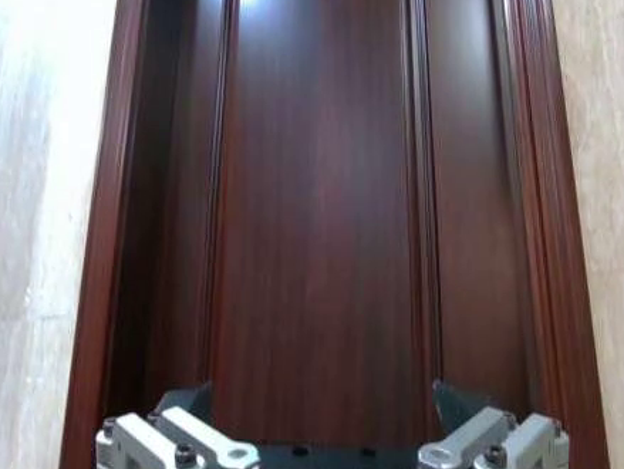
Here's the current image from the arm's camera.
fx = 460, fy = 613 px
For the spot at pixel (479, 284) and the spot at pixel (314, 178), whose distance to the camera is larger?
The spot at pixel (314, 178).
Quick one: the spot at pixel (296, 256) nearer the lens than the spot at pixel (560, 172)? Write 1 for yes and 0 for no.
0
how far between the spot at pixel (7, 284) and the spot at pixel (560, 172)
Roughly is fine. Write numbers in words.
One thousand forty-four millimetres.
